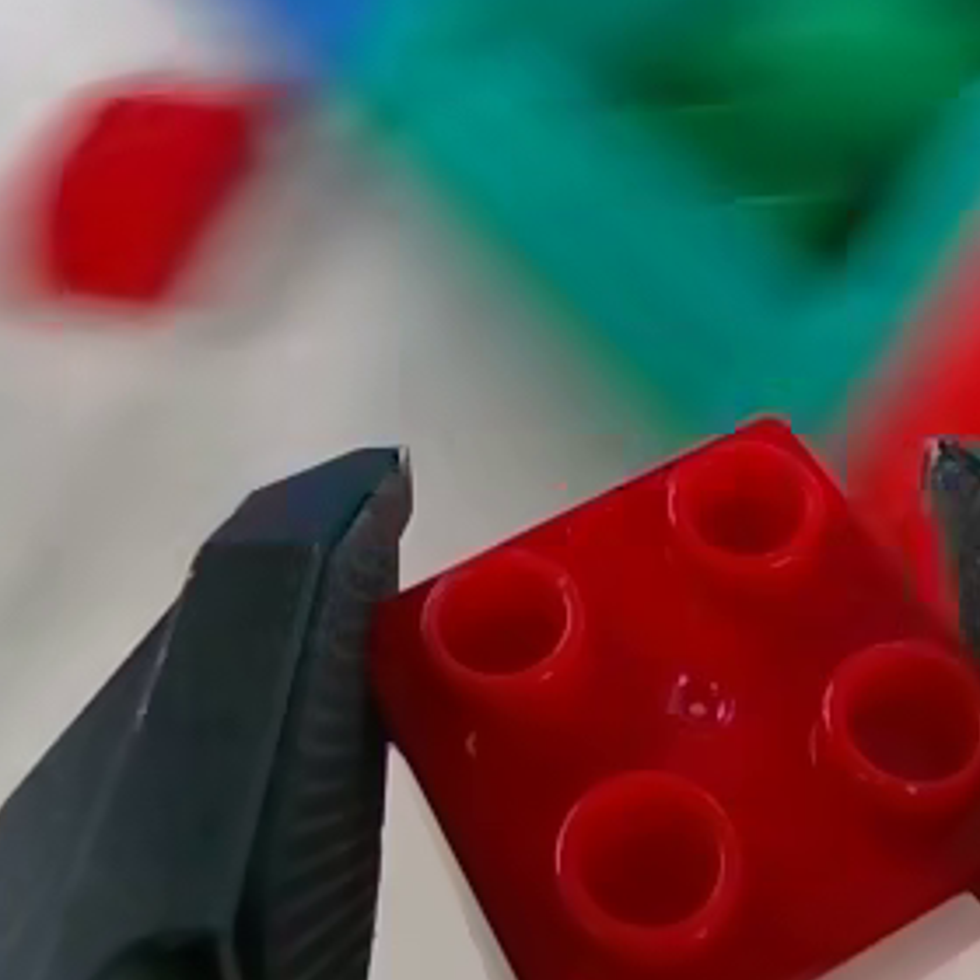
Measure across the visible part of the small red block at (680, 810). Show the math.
Physical size ≈ 3.1 cm
Opposite edges: (469, 914), (976, 667)
Size in pixels = √((976 - 469)² + (914 - 667)²) = 564 px
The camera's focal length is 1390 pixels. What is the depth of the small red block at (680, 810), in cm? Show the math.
Distance = focal length · physical size / size in pixels = 1390 · 3.1 / 564 = 7.6 cm
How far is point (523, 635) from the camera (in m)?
0.087
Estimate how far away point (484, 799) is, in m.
0.079
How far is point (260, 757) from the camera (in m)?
0.065
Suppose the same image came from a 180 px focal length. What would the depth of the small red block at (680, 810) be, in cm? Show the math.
Distance = focal length · physical size / size in pixels = 180 · 3.1 / 564 = 1.0 cm
